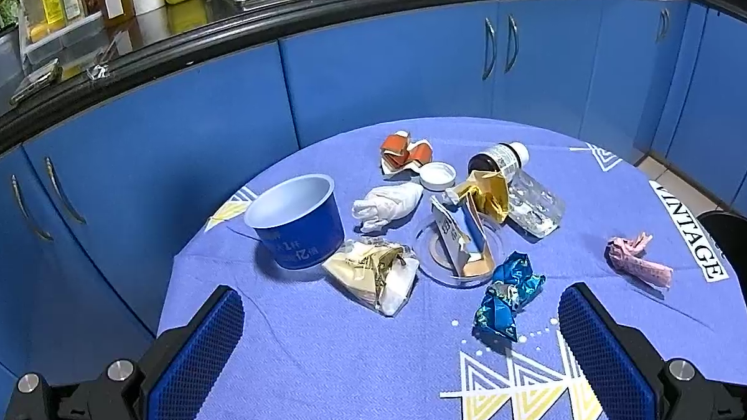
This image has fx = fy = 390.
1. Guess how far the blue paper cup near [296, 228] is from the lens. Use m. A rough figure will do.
0.30 m
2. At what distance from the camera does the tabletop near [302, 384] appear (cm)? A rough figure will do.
25 cm
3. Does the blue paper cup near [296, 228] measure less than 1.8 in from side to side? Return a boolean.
false
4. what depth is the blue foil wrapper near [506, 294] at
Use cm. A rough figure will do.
28 cm
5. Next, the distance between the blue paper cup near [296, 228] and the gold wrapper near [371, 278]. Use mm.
72 mm
